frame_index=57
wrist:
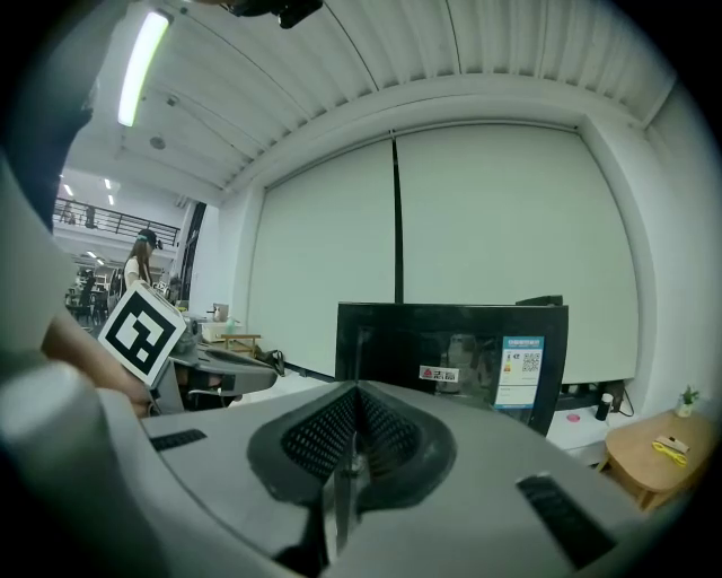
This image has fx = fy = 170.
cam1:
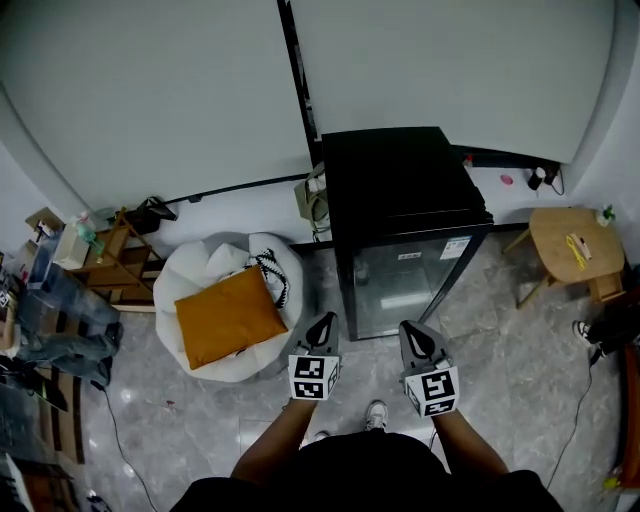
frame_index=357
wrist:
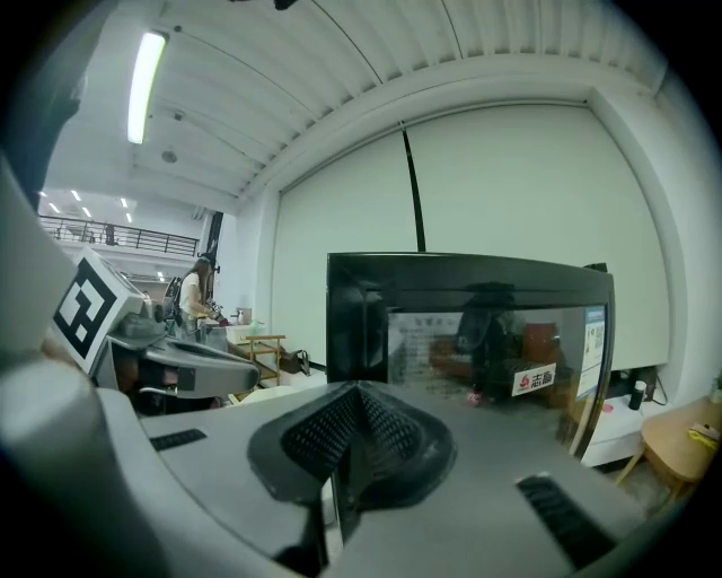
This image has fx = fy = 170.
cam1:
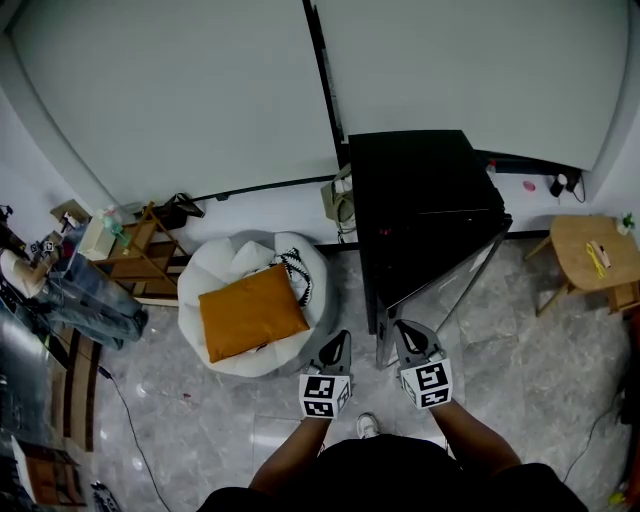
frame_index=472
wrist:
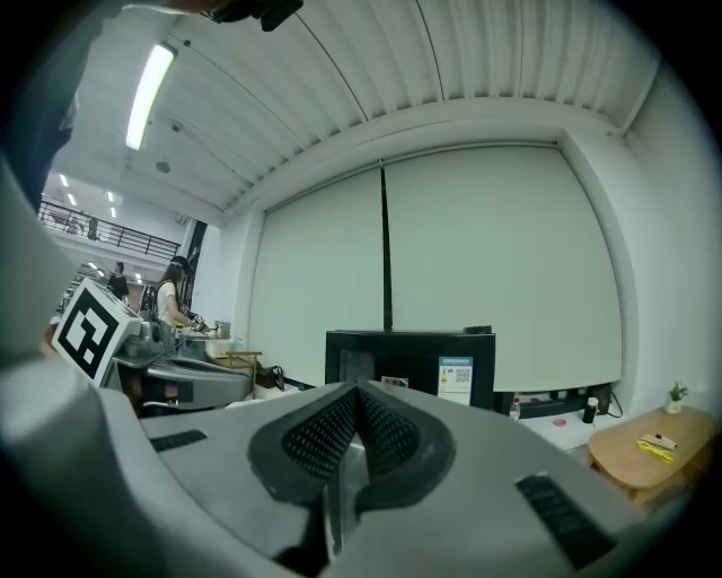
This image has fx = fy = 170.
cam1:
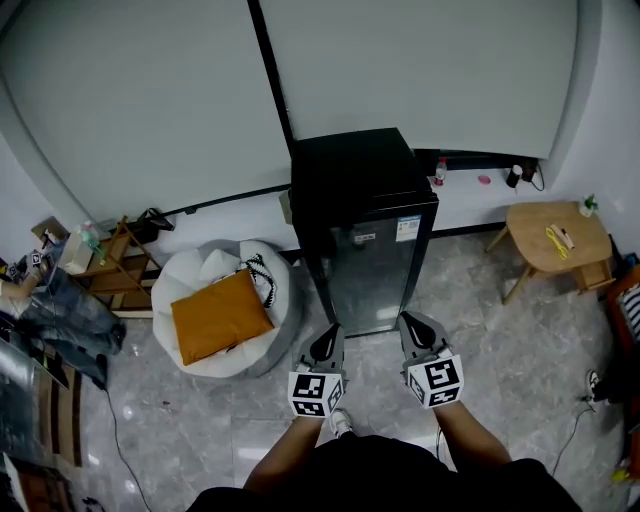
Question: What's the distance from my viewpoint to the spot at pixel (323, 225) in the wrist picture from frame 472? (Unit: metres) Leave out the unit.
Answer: 1.53

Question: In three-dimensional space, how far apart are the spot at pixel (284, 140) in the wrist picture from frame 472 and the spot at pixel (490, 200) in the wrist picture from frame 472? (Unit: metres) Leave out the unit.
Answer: 1.97

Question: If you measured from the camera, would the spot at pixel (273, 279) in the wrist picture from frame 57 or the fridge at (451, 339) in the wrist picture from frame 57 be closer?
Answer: fridge at (451, 339) in the wrist picture from frame 57

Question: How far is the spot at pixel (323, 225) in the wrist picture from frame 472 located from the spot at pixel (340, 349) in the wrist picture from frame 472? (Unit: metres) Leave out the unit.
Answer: 1.41

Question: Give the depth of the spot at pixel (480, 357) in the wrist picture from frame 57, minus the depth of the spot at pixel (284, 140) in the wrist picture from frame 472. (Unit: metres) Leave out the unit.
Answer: -1.12

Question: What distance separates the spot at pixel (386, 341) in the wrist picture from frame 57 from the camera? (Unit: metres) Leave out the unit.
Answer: 0.26

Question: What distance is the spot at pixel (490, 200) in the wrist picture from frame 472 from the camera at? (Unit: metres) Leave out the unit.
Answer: 0.96

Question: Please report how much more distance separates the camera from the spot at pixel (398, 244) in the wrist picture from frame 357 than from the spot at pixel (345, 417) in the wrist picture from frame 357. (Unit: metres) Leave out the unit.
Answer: 1.01

